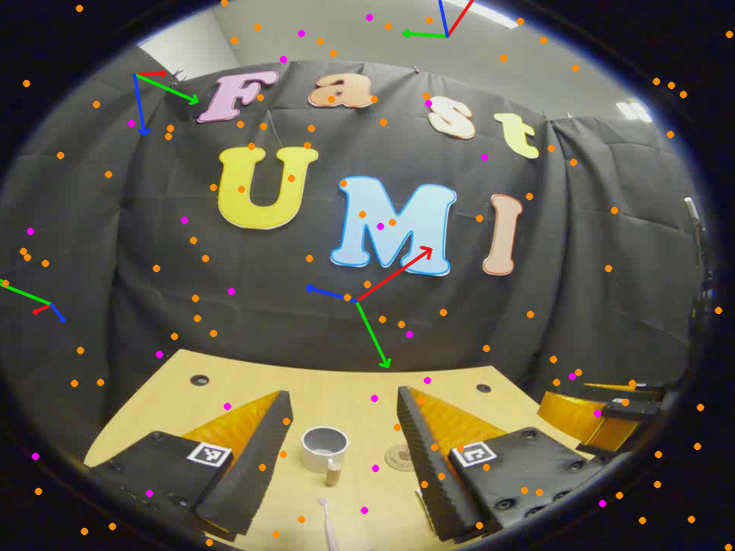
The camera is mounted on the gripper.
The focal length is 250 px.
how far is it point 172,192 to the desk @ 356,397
106.5 centimetres.
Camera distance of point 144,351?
68.9 centimetres.
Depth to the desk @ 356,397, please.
66.2 centimetres.
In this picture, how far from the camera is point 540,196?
79.6 centimetres.
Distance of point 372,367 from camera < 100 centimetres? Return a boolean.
True
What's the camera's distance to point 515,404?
61.8 centimetres.
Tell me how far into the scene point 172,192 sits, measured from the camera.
66.2 centimetres.
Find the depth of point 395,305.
83.9 centimetres.
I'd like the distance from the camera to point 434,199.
78.1 centimetres.
